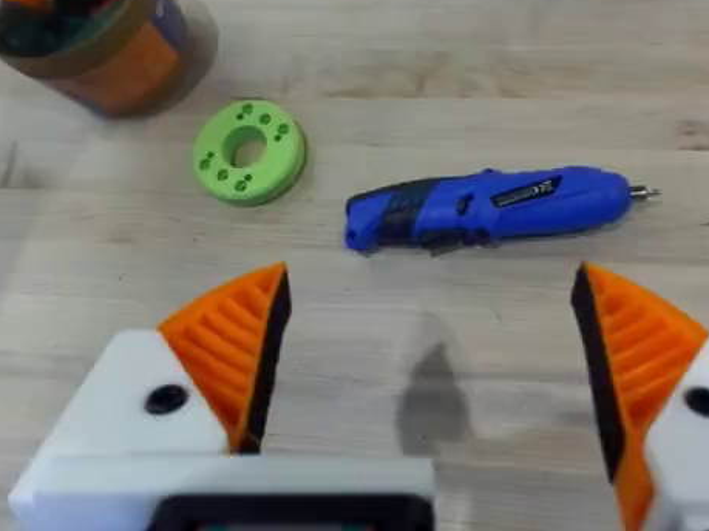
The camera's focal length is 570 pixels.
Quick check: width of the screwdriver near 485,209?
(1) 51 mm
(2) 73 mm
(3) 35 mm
1
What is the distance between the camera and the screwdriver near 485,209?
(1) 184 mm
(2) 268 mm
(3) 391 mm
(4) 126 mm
3
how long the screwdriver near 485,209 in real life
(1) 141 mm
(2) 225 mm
2
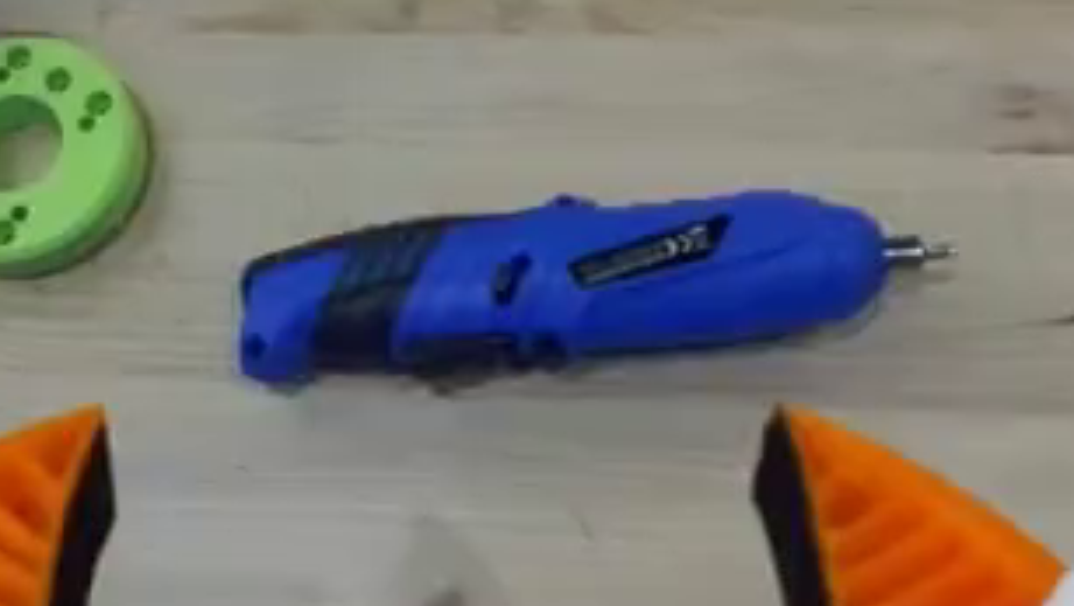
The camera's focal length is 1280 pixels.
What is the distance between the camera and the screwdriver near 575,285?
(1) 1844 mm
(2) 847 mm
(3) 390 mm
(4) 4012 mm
3
